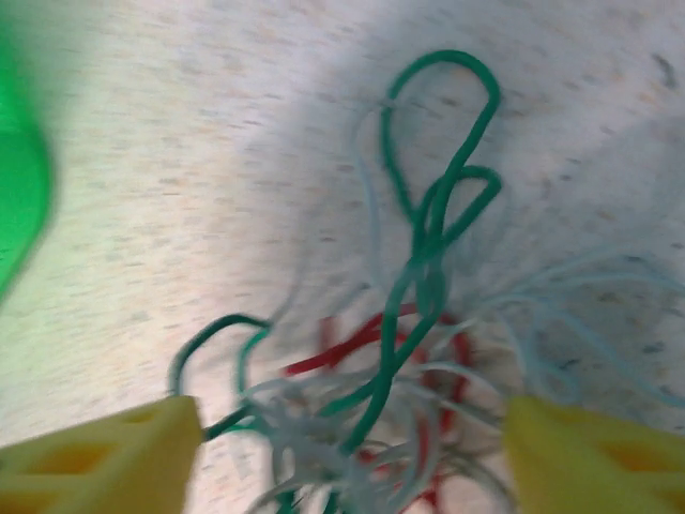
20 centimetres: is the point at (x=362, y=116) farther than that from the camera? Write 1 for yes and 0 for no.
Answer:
0
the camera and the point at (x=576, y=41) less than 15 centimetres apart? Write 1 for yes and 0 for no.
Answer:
1
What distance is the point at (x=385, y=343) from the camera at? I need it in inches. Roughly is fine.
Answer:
Depth: 5 inches.
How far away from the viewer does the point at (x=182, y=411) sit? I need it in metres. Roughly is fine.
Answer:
That's 0.09 metres.
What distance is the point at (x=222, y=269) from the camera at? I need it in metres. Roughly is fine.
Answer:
Roughly 0.15 metres from the viewpoint.
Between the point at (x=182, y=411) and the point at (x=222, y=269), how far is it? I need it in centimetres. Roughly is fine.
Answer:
About 8 centimetres, straight-line.
